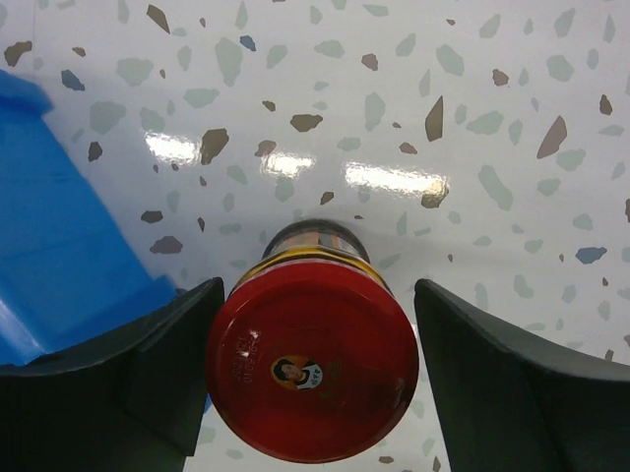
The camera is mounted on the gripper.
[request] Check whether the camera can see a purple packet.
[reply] No
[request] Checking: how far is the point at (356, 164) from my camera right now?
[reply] 23.9 cm
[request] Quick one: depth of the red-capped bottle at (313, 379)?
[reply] 11.5 cm
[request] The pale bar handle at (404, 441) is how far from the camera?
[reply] I don't see any pale bar handle in this image.
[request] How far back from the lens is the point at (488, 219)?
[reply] 24.4 cm
